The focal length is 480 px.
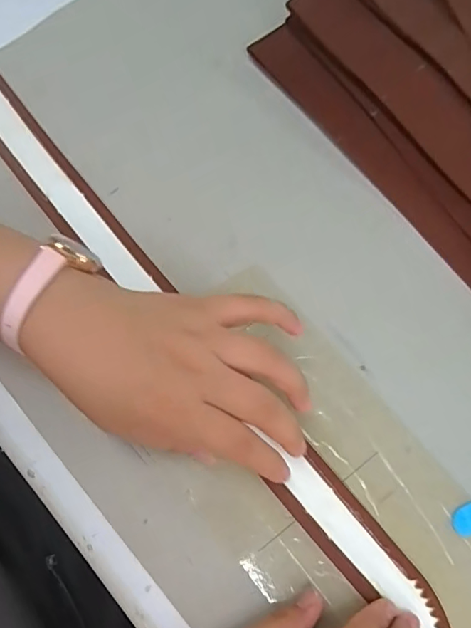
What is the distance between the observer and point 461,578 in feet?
0.870

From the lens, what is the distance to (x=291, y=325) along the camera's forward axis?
27.4 cm

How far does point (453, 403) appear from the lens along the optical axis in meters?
0.309

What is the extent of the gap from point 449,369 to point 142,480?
0.203 meters

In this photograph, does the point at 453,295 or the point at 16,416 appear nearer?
the point at 16,416

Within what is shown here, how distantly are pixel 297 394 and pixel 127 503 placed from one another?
0.393 feet

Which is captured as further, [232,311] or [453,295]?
[453,295]

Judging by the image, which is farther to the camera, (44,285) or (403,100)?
(403,100)

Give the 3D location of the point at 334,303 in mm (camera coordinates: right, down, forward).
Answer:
(61, 1, 328)

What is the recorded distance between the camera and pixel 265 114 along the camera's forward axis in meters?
0.386

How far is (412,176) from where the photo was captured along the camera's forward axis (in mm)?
370

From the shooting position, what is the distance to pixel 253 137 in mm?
379

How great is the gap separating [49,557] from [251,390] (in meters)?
0.189

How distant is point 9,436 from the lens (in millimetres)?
278

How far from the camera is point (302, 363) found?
311 mm

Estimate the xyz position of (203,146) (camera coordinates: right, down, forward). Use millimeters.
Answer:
(-27, -108, 376)

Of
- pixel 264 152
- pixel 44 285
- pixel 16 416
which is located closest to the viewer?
pixel 44 285

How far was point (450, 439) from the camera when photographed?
0.988ft

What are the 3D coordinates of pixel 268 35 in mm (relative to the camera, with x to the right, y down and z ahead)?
(19, -192, 419)

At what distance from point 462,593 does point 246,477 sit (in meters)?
0.141

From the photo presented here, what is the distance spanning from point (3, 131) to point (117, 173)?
9.2 cm

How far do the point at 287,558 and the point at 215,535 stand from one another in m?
0.045

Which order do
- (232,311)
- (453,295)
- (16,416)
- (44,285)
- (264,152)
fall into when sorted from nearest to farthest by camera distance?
(44,285), (232,311), (16,416), (453,295), (264,152)
